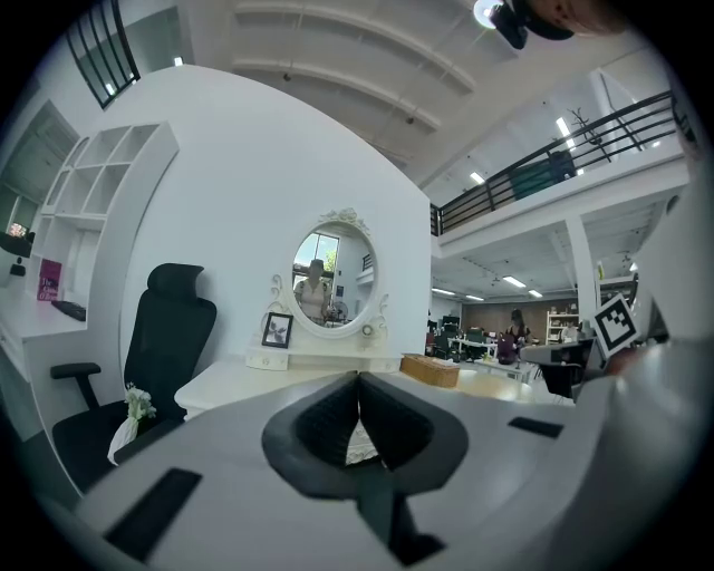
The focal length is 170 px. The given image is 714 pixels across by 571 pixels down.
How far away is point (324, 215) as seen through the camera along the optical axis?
85.8cm

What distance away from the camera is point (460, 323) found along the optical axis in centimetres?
558.6

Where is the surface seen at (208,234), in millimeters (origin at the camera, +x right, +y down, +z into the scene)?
(-752, -267, 671)

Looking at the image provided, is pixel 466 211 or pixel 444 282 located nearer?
pixel 466 211

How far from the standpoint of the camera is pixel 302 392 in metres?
0.077

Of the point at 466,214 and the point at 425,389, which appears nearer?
the point at 425,389

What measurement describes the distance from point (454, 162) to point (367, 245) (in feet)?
15.800

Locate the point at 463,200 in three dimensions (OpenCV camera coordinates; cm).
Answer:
(232.8, -189.3, 305.6)

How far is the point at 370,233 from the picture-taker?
952 mm

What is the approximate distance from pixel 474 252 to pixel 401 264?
262.9 centimetres

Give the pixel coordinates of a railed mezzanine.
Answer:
[579, 155]

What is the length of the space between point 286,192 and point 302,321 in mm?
721

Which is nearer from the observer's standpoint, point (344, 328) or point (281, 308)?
point (281, 308)

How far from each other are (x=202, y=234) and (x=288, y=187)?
20.86 inches

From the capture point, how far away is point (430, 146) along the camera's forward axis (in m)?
4.042

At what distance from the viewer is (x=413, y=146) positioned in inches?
171.10

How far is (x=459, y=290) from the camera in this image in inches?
198.49

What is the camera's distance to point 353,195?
989mm
